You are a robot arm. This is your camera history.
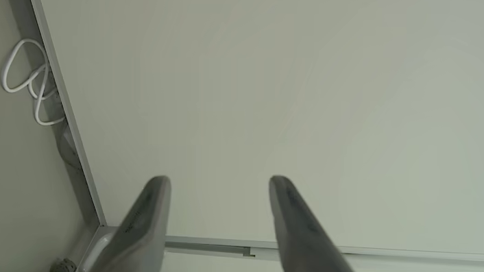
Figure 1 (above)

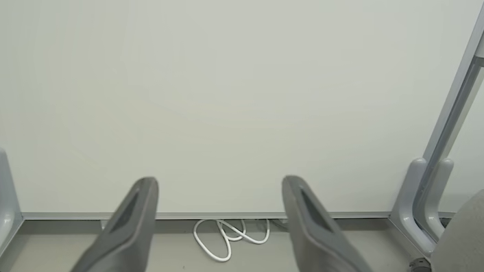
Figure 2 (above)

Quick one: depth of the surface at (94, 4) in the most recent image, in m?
0.579

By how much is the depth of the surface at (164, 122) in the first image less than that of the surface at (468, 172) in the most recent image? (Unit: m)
0.117

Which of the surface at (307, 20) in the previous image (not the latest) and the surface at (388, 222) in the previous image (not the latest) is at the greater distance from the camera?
surface at (388, 222) in the previous image (not the latest)

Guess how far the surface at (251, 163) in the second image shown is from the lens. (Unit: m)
0.759

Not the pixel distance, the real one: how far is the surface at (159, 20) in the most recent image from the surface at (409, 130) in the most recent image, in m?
0.595

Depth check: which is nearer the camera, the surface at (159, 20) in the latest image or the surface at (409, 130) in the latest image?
surface at (159, 20) in the latest image

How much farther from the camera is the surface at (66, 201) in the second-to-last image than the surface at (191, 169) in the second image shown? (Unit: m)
0.123

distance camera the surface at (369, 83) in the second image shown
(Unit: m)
0.721

